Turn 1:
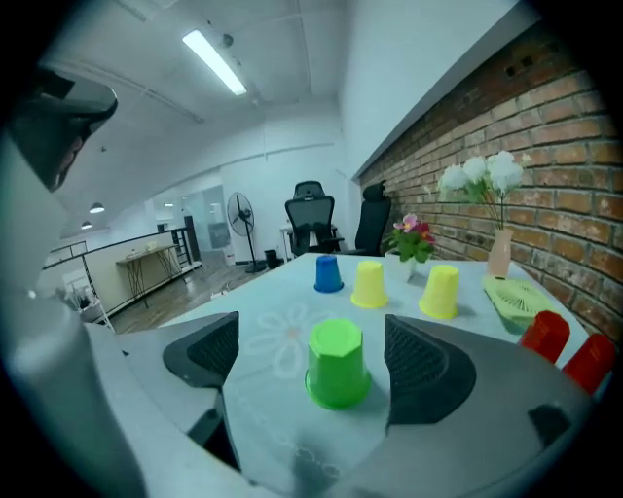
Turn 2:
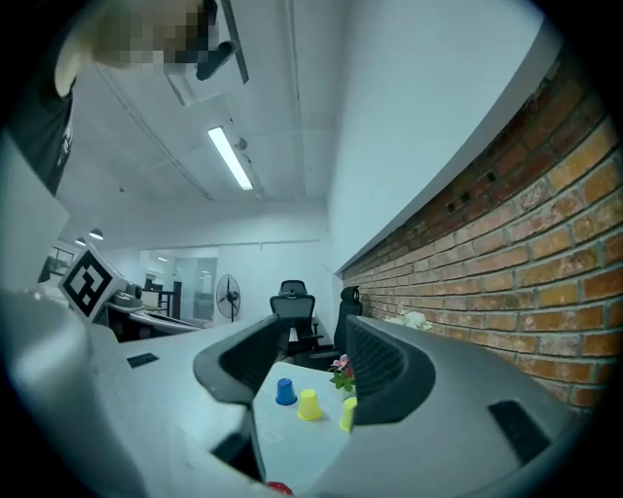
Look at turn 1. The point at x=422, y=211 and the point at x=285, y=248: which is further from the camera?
The point at x=285, y=248
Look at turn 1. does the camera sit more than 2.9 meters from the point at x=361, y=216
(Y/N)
N
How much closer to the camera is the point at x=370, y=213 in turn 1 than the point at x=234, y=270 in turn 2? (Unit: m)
1.61 meters
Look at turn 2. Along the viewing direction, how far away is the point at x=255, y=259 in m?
Approx. 2.94 meters
